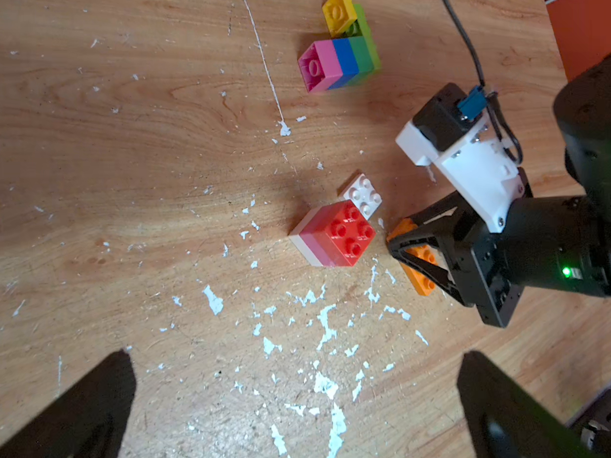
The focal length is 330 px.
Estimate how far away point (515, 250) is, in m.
0.223
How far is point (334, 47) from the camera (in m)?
0.287
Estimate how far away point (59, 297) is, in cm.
19.6
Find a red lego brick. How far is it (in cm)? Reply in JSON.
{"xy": [336, 233], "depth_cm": 21.8}
